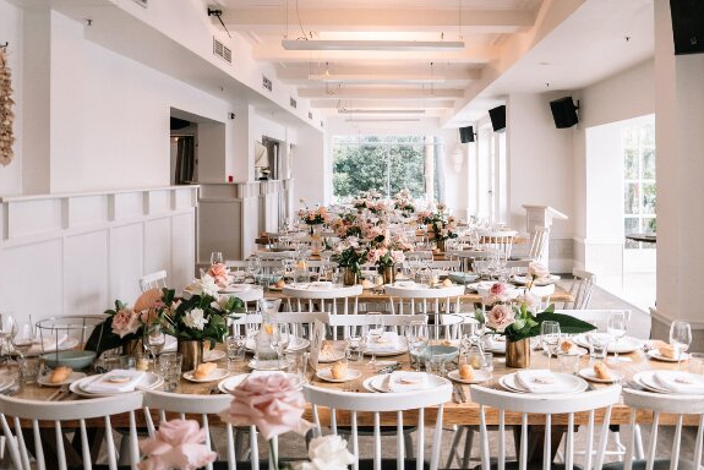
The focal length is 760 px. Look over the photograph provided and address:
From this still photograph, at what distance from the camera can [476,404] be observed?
2.58 m

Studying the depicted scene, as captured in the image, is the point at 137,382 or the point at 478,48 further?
the point at 478,48

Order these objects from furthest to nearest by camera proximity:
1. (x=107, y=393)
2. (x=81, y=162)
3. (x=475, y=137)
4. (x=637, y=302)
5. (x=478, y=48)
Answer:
(x=475, y=137) → (x=478, y=48) → (x=637, y=302) → (x=81, y=162) → (x=107, y=393)

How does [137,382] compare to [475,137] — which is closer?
[137,382]

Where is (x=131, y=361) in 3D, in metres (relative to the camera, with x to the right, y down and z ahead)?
(-0.87, 0.50, 2.99)

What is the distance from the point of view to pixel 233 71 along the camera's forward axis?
29.7 feet

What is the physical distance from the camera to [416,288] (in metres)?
4.80

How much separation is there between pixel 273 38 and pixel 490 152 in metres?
8.41

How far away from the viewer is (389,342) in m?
3.44

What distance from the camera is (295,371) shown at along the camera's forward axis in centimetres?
292

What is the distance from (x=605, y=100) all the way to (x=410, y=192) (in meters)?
11.9

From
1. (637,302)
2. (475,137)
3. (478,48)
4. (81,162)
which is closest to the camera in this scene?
(81,162)

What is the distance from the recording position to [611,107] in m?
10.3

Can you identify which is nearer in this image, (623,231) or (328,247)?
(328,247)

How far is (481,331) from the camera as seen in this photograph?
328 cm

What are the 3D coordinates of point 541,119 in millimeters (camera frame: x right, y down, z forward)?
(3006, -1831, 11941)

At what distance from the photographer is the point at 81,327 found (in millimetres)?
3344

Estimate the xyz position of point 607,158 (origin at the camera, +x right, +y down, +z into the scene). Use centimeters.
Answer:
(384, -115, 1130)

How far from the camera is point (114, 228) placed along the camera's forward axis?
6.75 m

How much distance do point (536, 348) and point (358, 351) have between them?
83 cm

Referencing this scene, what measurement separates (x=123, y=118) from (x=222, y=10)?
1.56m

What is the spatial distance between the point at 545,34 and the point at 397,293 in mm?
3815

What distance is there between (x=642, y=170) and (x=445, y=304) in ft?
23.6
